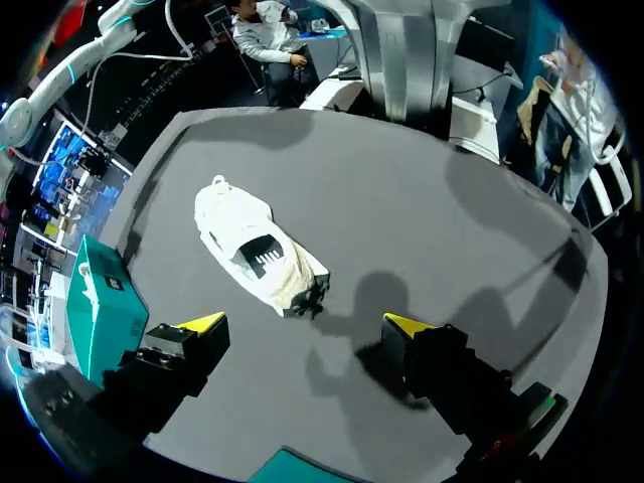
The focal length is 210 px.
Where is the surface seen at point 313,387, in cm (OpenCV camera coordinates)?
(-0.2, 20.5, 24.6)

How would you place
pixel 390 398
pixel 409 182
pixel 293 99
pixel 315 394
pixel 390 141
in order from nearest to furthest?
pixel 390 398, pixel 315 394, pixel 409 182, pixel 390 141, pixel 293 99

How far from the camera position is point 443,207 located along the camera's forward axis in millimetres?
287

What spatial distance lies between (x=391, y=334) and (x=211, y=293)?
0.329 metres

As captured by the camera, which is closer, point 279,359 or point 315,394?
point 315,394

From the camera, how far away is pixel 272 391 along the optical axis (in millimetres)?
255

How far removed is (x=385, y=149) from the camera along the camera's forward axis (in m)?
0.348

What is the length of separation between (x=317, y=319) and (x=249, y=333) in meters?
0.112

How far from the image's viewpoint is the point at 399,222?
29.8cm

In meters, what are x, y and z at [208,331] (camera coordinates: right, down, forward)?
(-0.050, 0.042, 0.084)

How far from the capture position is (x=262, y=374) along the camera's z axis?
0.268 meters

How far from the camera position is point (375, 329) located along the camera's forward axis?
0.257 m

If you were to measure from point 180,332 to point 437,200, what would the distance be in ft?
1.146

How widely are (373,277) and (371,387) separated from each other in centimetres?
15.7

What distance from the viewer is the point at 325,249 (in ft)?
1.028

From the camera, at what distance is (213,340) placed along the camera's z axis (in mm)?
87

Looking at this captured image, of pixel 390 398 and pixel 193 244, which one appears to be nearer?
pixel 390 398

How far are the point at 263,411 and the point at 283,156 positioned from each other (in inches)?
18.10

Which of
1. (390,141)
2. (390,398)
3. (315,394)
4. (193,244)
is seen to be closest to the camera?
(390,398)

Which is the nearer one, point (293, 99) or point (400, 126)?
point (400, 126)

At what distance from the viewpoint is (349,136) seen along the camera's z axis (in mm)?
378

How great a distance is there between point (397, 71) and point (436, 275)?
58.2 centimetres

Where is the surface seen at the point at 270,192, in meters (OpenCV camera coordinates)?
(-0.082, -0.088, 0.375)
